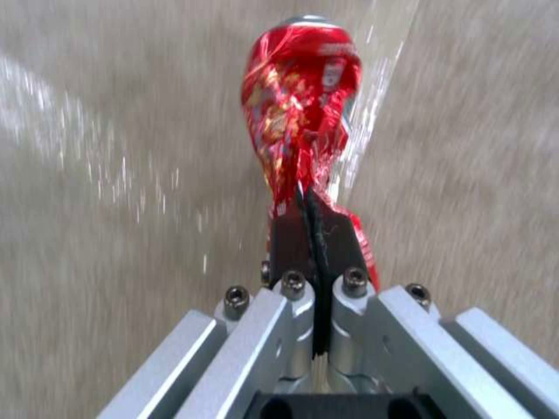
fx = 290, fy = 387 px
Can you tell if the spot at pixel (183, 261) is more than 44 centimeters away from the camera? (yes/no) No
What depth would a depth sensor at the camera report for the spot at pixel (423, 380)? It's 6.4 centimeters away.
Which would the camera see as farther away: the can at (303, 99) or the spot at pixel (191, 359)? The can at (303, 99) is more distant.
